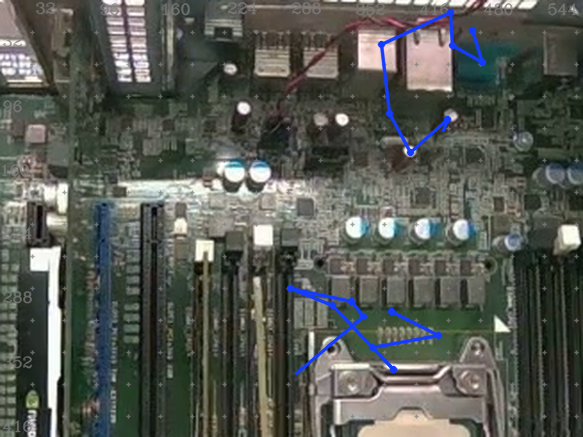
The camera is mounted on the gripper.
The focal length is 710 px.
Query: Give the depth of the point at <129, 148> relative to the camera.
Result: 267 mm
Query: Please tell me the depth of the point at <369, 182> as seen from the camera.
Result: 279 mm
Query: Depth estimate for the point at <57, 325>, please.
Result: 183 mm
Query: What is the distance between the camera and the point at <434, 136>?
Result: 287 mm
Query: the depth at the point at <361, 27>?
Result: 259 mm
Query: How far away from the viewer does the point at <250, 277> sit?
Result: 259 mm
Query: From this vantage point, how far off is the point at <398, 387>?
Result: 260 mm
